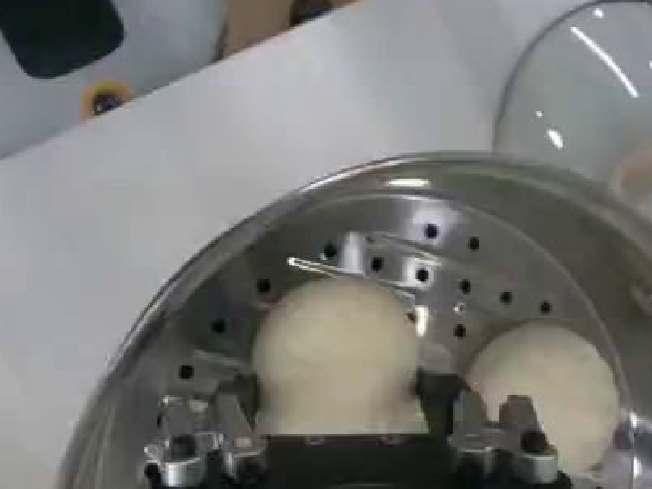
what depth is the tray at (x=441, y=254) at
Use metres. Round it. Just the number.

0.27

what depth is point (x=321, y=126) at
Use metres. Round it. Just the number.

0.41

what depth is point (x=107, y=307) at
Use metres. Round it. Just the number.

0.37

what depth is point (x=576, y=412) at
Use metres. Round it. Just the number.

0.23

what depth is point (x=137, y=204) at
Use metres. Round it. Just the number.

0.38

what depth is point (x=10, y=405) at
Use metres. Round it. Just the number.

0.35

